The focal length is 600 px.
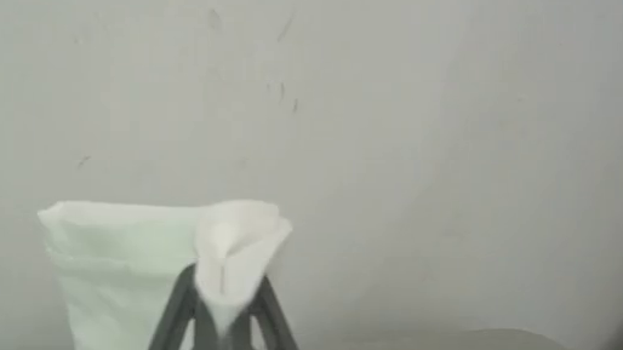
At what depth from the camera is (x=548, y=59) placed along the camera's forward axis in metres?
0.663

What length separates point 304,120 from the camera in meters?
0.569

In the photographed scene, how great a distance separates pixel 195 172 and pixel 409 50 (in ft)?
0.756

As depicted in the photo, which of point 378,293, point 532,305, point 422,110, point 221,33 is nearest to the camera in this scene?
point 221,33

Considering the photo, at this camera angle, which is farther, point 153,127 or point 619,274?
point 619,274

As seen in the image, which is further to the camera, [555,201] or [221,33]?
[555,201]

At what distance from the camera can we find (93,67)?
446 millimetres

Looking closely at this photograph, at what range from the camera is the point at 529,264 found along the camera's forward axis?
0.880 metres

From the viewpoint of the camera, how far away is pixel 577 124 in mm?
745

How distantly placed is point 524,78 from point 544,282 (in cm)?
40.0

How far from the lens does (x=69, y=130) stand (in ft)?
1.526

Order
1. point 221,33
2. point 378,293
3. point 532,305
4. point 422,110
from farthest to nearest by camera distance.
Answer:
point 532,305 > point 378,293 > point 422,110 > point 221,33

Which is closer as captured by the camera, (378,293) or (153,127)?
(153,127)

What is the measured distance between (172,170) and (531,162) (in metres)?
0.445

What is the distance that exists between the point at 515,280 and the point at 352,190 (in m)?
0.376

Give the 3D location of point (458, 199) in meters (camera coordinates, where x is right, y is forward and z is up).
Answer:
(0.173, 0.734, -0.030)

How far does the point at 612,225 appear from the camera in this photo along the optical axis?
91.8cm

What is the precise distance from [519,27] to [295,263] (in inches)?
13.29

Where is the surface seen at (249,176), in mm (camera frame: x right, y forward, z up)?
(-61, 574, -2)

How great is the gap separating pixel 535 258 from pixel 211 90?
57.9 centimetres

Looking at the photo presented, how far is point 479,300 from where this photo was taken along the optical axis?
88.2cm

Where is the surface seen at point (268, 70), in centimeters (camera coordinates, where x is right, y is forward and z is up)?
(-3.9, 52.0, 9.0)

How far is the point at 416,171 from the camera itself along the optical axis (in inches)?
26.59
